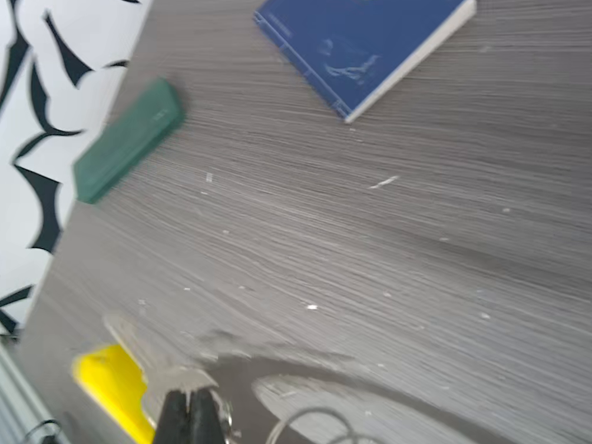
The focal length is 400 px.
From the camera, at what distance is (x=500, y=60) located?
1.152 ft

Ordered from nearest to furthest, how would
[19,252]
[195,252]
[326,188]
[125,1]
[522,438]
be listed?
[522,438] → [326,188] → [195,252] → [19,252] → [125,1]

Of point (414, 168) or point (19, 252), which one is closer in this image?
point (414, 168)

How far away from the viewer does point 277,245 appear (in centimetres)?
39.2

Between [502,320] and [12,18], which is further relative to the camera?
[12,18]

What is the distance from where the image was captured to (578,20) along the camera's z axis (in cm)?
33.7

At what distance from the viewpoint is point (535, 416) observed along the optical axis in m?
0.30

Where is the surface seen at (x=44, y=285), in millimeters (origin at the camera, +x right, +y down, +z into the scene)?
(-375, 92, 530)

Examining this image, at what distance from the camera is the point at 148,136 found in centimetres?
47.4

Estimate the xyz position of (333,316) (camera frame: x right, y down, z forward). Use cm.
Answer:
(2.5, 7.2, 35.7)

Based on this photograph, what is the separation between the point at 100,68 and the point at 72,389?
46.3 centimetres

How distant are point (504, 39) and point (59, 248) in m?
0.57

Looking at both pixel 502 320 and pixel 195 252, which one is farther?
pixel 195 252

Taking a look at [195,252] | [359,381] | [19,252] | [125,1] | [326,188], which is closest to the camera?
[359,381]

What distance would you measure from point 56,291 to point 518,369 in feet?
1.70

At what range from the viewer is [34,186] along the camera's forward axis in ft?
1.80

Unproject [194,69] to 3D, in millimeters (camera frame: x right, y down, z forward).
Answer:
(-135, -190, 496)

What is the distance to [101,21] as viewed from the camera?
0.57 m

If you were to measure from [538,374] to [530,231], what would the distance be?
8.4 centimetres

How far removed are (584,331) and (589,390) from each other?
0.100ft

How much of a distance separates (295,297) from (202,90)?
0.886 feet

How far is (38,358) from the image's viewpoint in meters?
0.50

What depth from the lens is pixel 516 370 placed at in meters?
0.31
